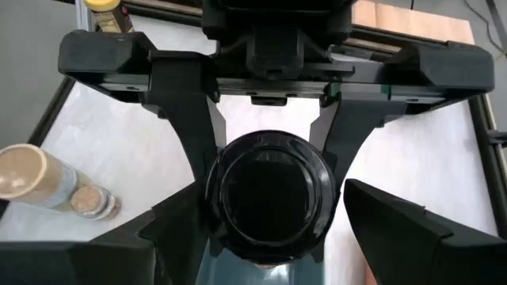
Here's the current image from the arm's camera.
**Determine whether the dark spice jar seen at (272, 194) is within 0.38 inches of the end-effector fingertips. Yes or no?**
no

